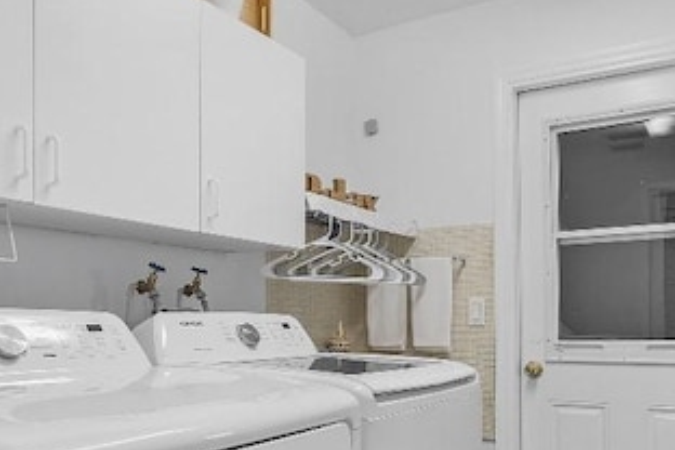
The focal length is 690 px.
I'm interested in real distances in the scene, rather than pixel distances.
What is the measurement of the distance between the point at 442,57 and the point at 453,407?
6.14 ft

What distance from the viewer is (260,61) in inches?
85.8

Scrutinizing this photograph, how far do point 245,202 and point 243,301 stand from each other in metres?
0.60

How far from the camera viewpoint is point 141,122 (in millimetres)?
1755

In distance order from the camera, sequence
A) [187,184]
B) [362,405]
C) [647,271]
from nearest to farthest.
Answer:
[362,405] → [187,184] → [647,271]

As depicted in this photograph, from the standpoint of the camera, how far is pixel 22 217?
5.66 ft

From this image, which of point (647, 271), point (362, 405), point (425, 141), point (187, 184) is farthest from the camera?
point (425, 141)

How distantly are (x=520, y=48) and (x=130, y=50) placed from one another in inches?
70.3

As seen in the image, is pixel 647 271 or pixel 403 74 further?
pixel 403 74

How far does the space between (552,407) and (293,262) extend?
4.02ft

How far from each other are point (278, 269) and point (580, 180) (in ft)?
4.28

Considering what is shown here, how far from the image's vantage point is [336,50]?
3259mm

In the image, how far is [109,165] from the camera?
5.46ft

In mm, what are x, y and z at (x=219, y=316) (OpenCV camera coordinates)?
(-340, 274, 2013)

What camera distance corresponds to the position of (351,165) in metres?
3.29

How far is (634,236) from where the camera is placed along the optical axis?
8.83ft

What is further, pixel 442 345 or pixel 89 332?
pixel 442 345

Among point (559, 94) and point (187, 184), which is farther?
point (559, 94)

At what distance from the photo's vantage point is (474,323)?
290cm

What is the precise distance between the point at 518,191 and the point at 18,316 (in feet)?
6.79

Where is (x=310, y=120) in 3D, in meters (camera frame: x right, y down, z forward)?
(-0.11, -0.43, 2.99)

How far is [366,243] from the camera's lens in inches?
114

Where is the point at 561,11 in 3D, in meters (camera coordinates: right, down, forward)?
(0.92, -0.86, 2.89)
